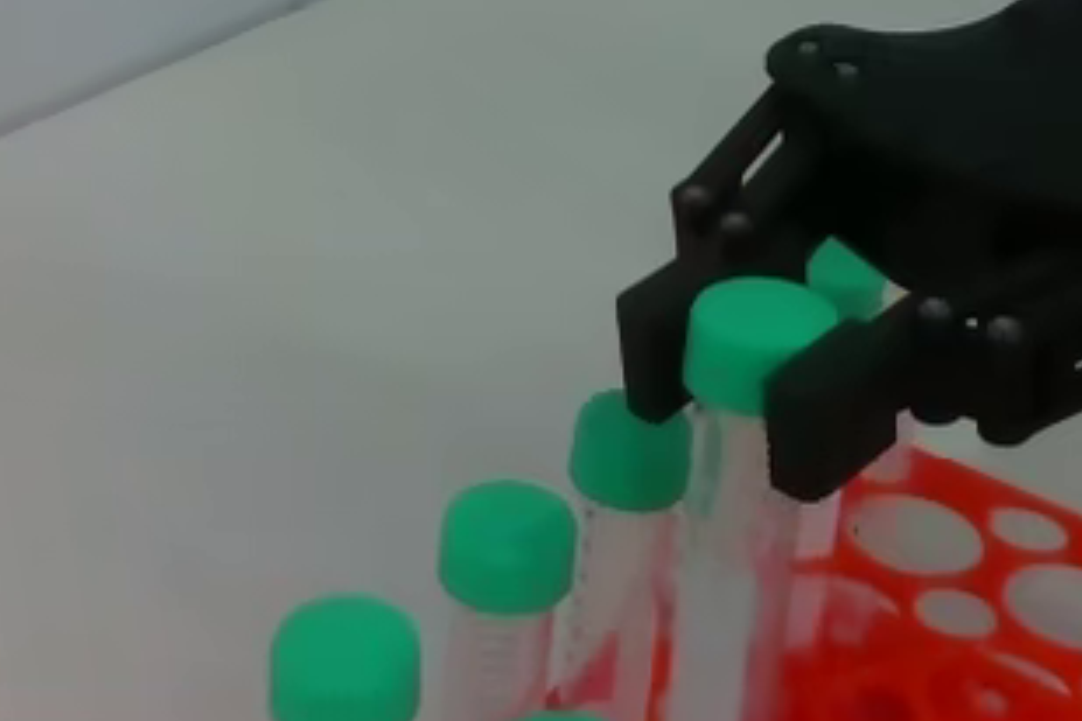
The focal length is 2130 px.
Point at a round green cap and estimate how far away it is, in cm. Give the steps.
Position in the image: (344, 652)
Edge pixels: (271, 673), (418, 673)
Apparent size = 418 - 271 = 147 px
Actual size ≈ 2.0 cm
Distance = focal length · actual size / apparent size = 2130 · 2.0 / 147 = 29.0 cm
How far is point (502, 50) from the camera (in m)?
0.766
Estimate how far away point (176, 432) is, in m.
0.541
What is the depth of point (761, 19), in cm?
81.8
